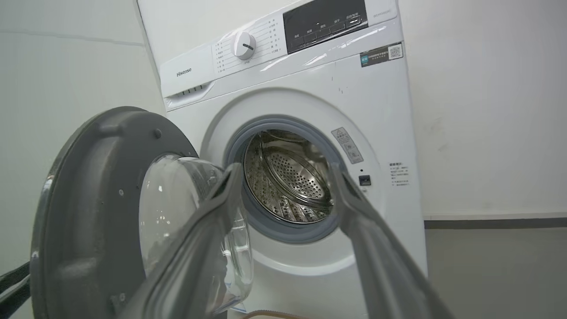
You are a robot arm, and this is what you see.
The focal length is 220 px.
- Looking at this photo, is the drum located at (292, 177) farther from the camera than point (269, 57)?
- yes
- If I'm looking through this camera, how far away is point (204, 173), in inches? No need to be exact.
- 15in
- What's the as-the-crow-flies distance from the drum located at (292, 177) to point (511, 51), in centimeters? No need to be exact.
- 91cm
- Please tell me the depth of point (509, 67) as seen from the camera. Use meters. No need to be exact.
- 0.72m
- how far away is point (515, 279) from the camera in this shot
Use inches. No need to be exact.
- 25in
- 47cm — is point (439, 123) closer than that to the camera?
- no
